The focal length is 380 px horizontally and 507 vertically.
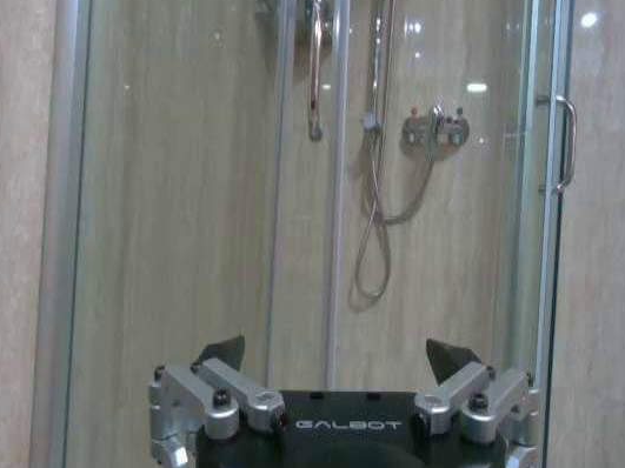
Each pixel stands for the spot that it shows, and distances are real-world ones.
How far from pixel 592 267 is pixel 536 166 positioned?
1.580 feet

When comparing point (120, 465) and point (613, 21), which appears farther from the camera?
point (613, 21)

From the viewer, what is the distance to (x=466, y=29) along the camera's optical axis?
3.920ft

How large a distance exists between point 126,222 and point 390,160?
33.15 inches

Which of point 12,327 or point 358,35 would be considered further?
point 358,35

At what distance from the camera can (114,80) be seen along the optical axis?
67.1 centimetres

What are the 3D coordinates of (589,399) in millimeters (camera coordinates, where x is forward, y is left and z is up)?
(1097, -794, -356)

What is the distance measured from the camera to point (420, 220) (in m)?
1.226

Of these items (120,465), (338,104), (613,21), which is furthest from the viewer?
(613,21)

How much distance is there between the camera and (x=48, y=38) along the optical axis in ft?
2.002

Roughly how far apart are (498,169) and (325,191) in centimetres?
83.0

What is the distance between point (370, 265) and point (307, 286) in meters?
0.734

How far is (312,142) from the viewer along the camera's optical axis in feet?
1.820

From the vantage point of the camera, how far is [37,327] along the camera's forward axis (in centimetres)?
61.8

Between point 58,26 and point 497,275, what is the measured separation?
46.07 inches

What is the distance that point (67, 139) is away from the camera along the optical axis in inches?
25.27

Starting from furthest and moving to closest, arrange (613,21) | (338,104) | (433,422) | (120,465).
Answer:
(613,21) → (120,465) → (338,104) → (433,422)

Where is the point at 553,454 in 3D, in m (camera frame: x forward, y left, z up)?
(1.069, -0.672, -0.460)

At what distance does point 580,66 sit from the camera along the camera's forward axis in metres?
1.092

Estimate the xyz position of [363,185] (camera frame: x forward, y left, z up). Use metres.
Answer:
(1.278, -0.169, 0.125)

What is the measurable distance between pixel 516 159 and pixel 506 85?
0.234 m

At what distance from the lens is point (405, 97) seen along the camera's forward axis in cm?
124.3

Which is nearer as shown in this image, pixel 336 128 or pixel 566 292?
pixel 336 128
